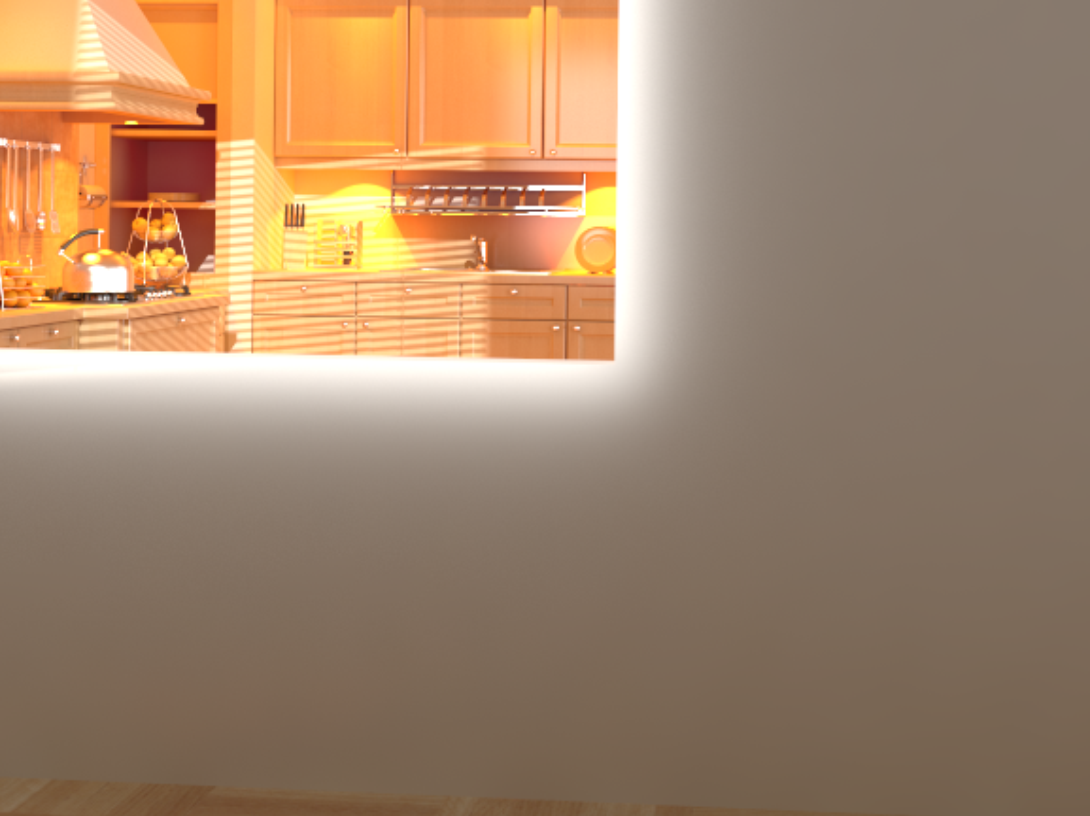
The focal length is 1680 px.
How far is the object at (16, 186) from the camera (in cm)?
604.8
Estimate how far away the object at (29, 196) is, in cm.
614.9
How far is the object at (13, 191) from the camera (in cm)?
598.9
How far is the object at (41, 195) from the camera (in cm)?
624.6
